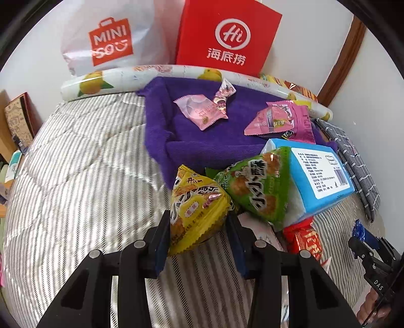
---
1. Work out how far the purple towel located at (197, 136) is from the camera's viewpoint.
About 20.8 cm
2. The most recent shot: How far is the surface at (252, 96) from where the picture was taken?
About 31.2 cm
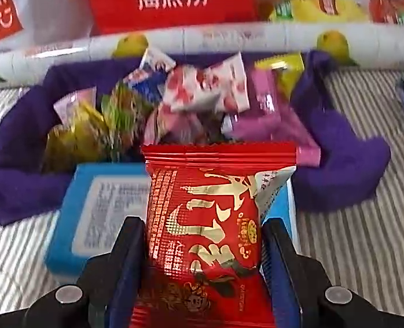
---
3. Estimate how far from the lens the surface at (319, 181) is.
About 26.0 cm
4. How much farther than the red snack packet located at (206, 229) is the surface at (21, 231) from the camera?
About 18.5 cm
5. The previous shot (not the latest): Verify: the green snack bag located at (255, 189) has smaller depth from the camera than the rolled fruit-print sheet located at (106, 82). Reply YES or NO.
YES
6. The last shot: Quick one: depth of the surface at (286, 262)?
About 9.0 cm
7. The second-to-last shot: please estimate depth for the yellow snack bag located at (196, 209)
About 10.3 cm
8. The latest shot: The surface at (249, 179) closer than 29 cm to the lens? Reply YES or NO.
YES
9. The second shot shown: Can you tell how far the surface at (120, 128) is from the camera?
About 31.3 cm
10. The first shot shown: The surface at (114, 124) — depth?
About 20.4 cm
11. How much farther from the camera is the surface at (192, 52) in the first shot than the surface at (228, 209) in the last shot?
16.2 cm
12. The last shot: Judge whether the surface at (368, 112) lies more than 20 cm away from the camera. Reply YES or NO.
YES
